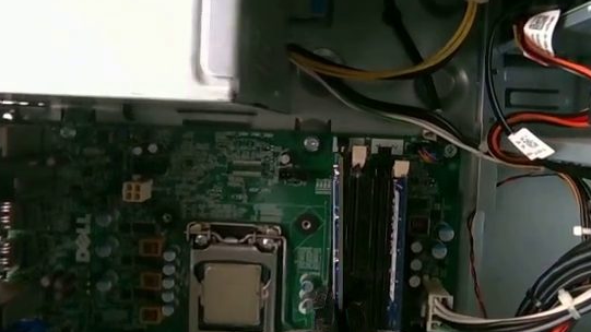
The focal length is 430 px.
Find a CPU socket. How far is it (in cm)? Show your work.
Pixel: (237, 259)
Endpoints: (189, 283), (280, 283)
Apparent size = 280 − 189 = 91 px
Actual size ≈ 4.8 cm
Distance = focal length × actual size ÷ apparent size = 430 × 4.8 ÷ 91 = 22.7 cm
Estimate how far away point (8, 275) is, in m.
0.230
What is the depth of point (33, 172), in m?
0.222
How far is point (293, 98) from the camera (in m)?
0.238
